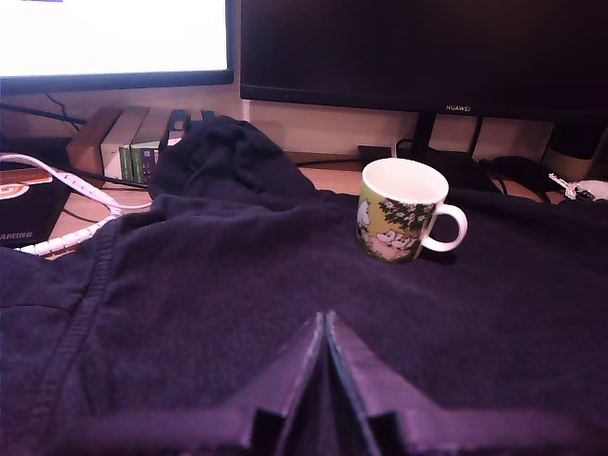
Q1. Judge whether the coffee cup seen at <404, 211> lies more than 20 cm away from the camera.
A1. Yes.

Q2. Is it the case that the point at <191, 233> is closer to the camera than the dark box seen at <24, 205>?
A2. Yes.

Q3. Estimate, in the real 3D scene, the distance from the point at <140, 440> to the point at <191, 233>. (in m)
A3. Approx. 0.322 m.

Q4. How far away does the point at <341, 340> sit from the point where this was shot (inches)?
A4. Approx. 4.2 in.

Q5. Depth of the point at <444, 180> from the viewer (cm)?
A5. Approx. 41.8 cm.

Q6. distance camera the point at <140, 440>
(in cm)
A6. Approx. 5.5 cm.

